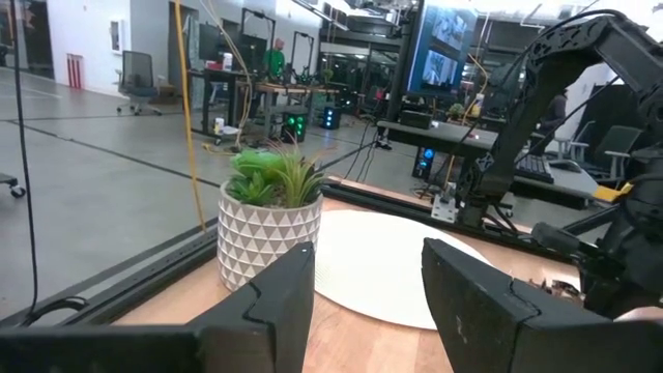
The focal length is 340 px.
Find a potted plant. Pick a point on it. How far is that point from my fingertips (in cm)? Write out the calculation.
Where the fingertips would meet: pixel (365, 249), depth ≈ 11.0 cm
Potted plant: pixel (270, 203), depth ≈ 41.0 cm
Forward = object depth - fingertip depth = 41.0 - 11.0 = 30.0 cm
Right of the fingertips ≈ -8.7 cm
Down from the fingertips ≈ -0.4 cm
Total distance = √(forward² + right² + down²) = √(30.0² + (-8.7)² + (-0.4)²) = 31.2 cm
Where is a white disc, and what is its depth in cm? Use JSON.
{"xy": [369, 241], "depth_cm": 61.8}
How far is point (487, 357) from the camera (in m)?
0.068
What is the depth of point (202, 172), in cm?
331.5
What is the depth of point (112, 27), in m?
5.277
